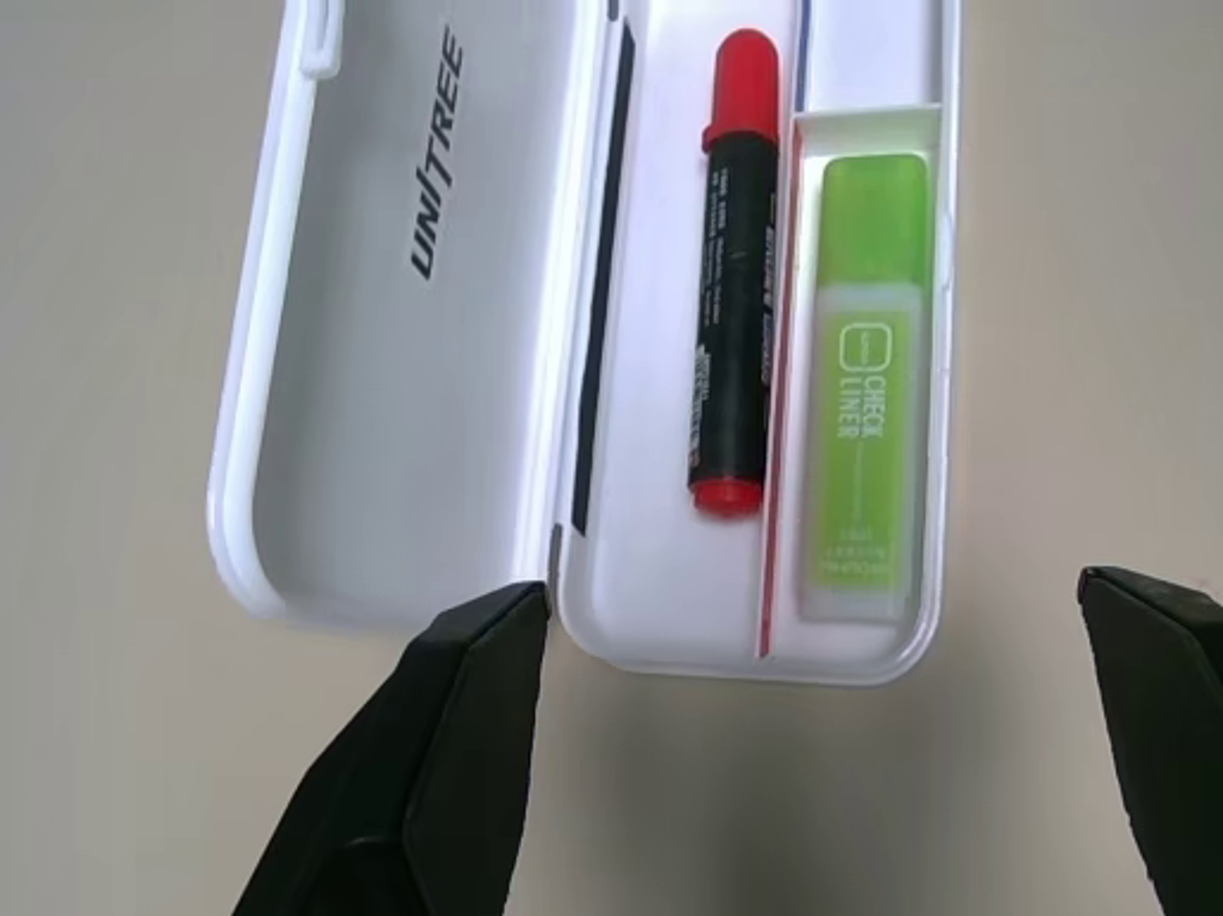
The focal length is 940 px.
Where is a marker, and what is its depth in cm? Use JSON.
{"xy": [731, 367], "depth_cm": 21.6}
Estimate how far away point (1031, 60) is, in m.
0.235
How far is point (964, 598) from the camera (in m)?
0.210
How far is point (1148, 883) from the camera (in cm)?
19.0
